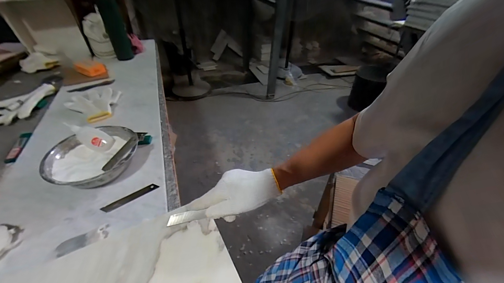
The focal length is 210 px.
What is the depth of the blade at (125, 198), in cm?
41.1
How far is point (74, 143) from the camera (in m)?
0.414
